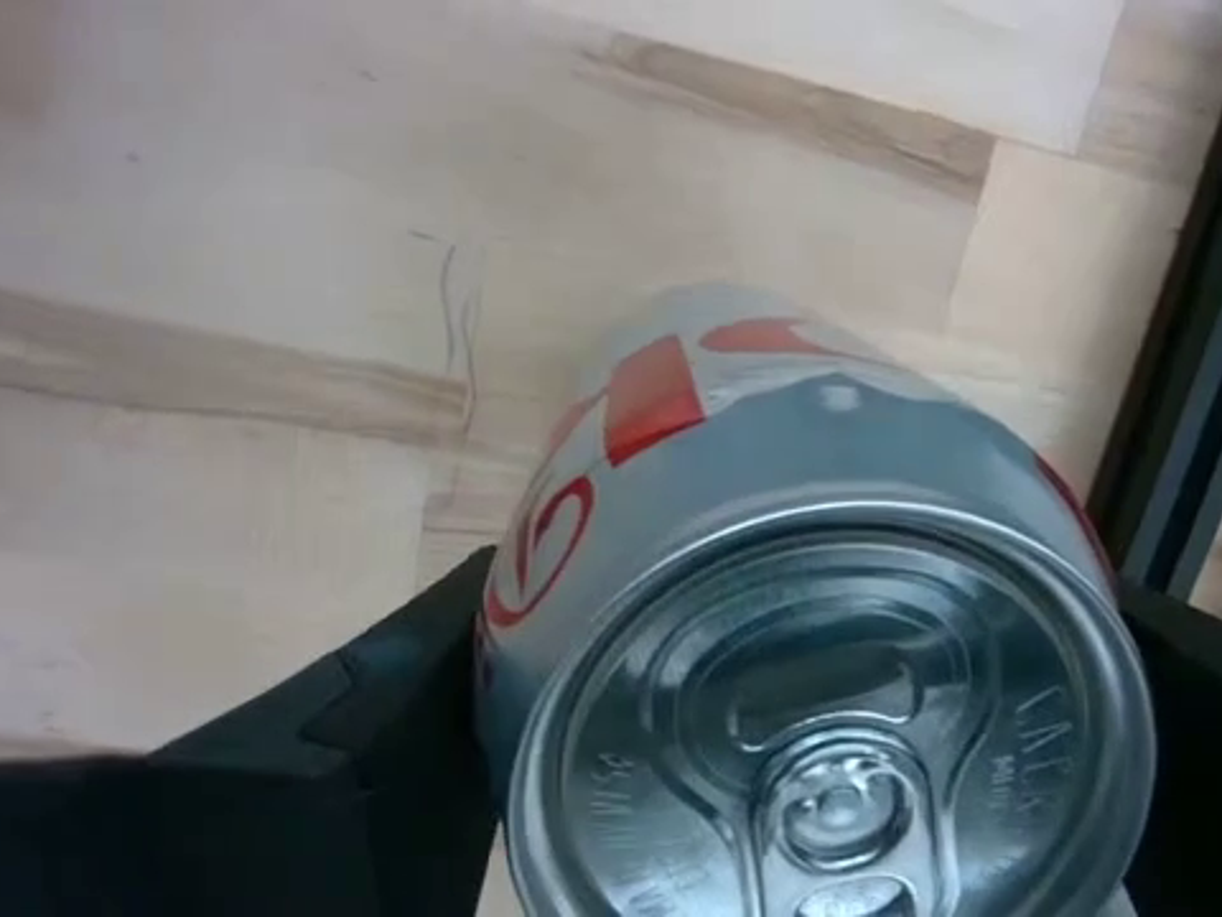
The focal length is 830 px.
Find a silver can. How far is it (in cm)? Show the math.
Position in the image: (815, 714)
Edges: (487, 601), (1113, 601)
Size in pixels = 1113 - 487 = 626 px
True size ≈ 5.6 cm
Depth = focal length · true size / size in pixels = 830 · 5.6 / 626 = 7.4 cm
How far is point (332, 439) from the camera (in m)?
0.175
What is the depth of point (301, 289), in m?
0.166
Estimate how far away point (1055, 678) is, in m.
0.070
